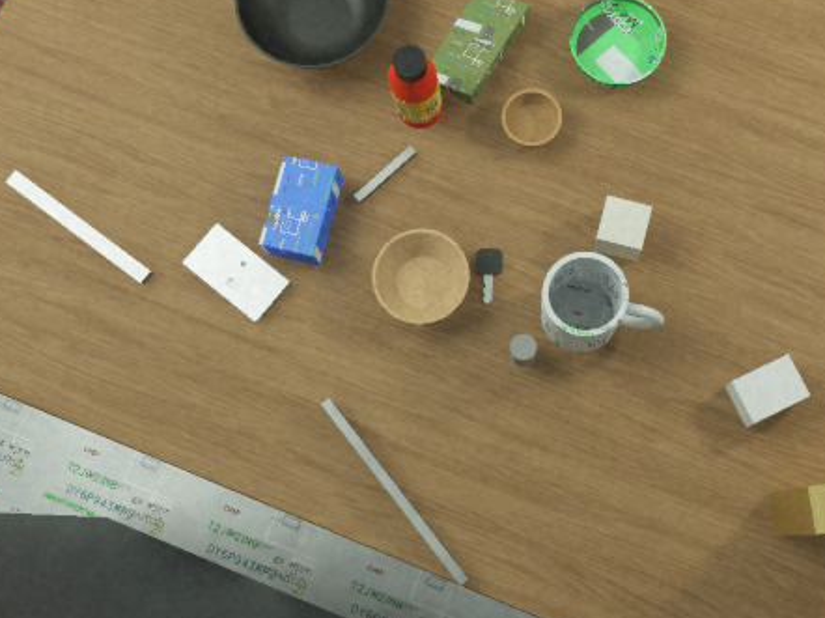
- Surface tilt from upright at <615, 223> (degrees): 90
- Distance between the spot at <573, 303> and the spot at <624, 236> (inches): 3.1
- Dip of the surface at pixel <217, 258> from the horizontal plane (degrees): 0
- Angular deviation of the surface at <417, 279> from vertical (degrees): 90
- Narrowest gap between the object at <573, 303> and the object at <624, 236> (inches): 1.0
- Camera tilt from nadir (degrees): 13
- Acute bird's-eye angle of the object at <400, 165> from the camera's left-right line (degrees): 42
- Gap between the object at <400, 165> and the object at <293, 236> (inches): 0.6
